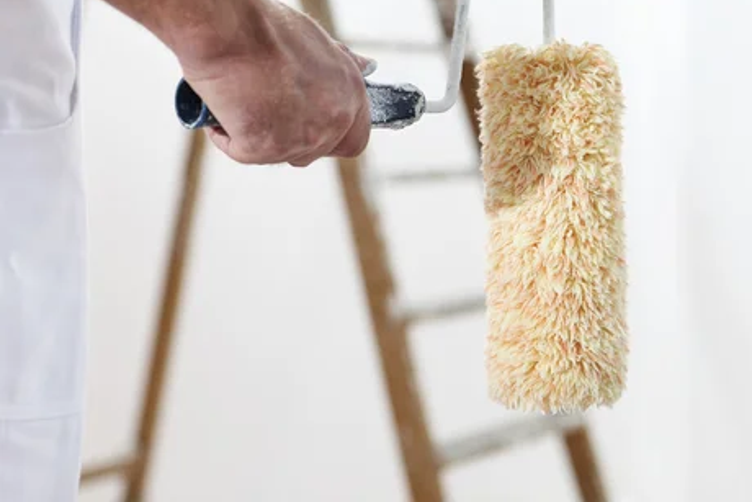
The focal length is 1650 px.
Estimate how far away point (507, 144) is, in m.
1.031
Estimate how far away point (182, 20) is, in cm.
87.6
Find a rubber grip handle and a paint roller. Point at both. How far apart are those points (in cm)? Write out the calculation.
Rubber grip handle: pixel (380, 105), depth ≈ 99.7 cm
Paint roller: pixel (535, 201), depth ≈ 102.1 cm
Difference in the image plane ≈ 11.2 cm
Depth difference = 102.1 - 99.7 = 2.4 cm
Straight-line distance = √(difference in the image plane² + depth difference²) = √(11.2² + 2.4²) = 11.5 cm
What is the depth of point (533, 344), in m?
1.017
